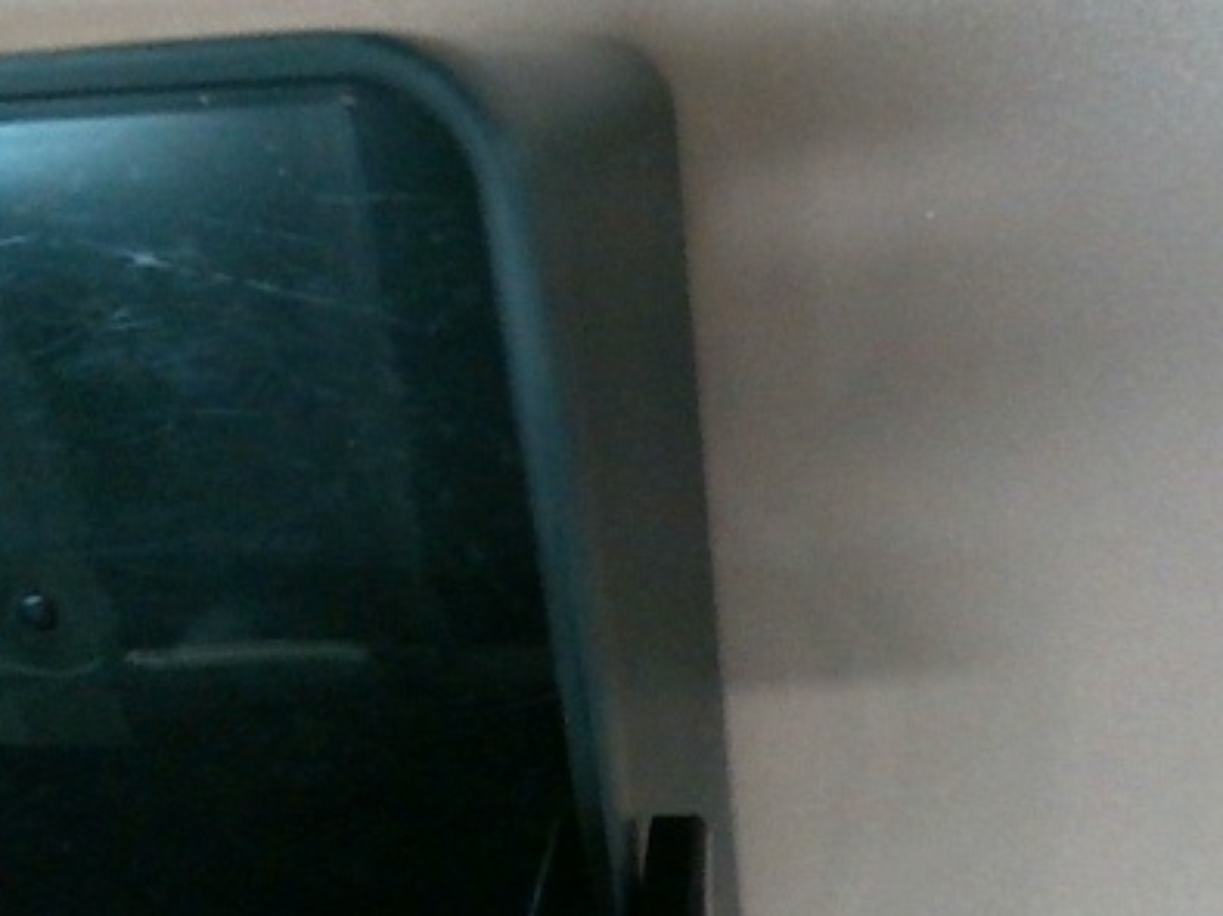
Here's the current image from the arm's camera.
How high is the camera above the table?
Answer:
0.206 m
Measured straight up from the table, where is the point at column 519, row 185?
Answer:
0.102 m
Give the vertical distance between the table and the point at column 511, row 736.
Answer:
0.019 m
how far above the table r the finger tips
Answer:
0.079 m
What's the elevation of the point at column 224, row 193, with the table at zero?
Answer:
0.028 m
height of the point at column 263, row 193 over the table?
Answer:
0.028 m
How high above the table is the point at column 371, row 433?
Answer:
0.023 m
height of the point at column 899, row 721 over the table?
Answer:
0.000 m
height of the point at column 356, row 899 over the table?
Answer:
0.026 m
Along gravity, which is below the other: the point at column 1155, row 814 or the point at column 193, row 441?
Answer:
the point at column 1155, row 814
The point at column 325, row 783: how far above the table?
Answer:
0.024 m
